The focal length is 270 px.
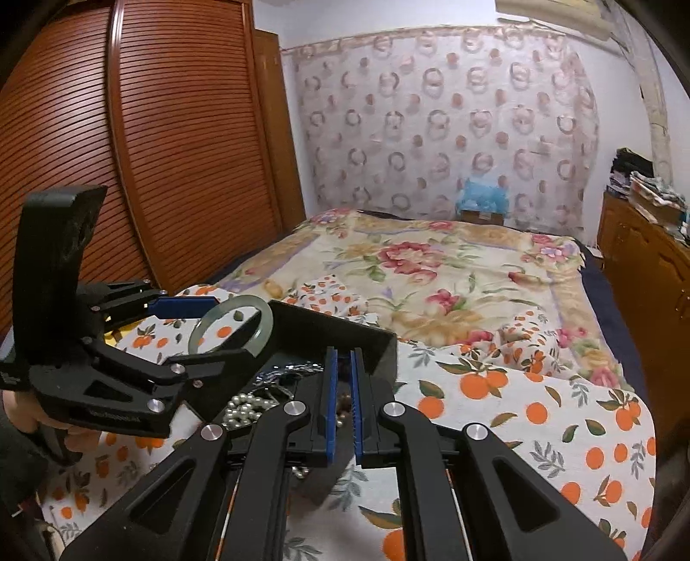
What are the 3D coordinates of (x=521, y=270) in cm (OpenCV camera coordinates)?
(65.8, -7.7, 82.5)

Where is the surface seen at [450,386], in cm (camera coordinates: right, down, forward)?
(9.0, 8.1, 20.2)

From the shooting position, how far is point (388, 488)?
142 mm

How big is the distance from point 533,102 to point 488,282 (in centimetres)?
146.0

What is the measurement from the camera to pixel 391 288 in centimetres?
83.6

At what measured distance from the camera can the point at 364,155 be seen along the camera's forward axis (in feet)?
6.137

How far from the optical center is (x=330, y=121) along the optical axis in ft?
5.944

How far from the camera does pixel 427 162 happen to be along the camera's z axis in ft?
5.576

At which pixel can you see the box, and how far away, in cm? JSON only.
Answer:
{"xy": [345, 328], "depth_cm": 21.0}

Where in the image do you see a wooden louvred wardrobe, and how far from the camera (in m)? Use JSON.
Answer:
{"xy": [151, 151], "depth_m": 0.643}

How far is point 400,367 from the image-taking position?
0.756 feet

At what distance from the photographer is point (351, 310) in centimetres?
67.7

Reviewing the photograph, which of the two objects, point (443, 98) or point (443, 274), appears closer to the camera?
point (443, 274)

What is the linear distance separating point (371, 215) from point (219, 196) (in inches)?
30.93

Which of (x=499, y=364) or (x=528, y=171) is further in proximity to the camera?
(x=528, y=171)

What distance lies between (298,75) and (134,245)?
6.310 feet

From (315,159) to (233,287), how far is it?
1654 millimetres

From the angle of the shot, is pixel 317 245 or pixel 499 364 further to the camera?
pixel 317 245

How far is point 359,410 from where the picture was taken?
0.081 meters

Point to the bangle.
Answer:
(233,324)
